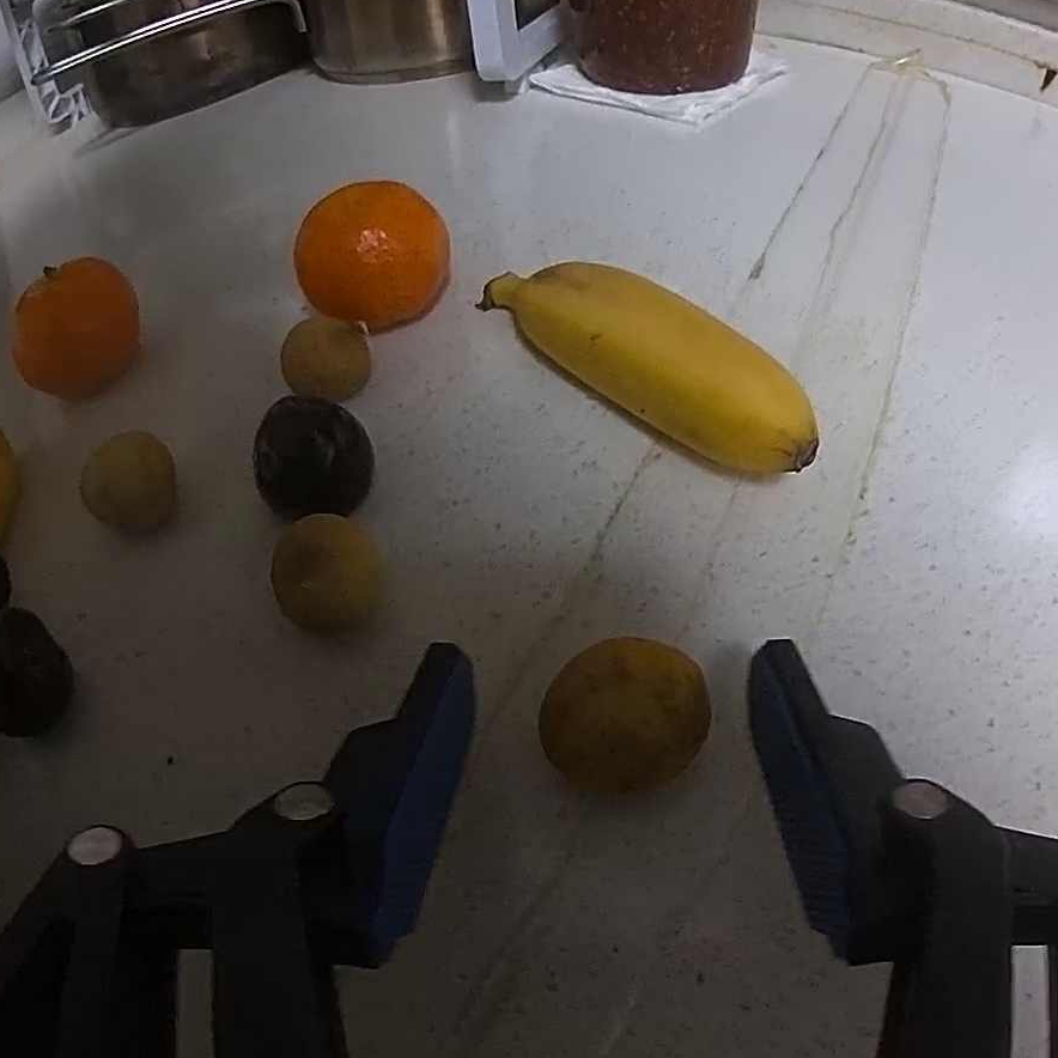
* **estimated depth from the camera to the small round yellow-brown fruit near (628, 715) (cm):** 10.7
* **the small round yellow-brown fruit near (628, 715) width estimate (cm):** 2.7
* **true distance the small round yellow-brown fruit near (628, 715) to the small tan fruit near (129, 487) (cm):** 12.7
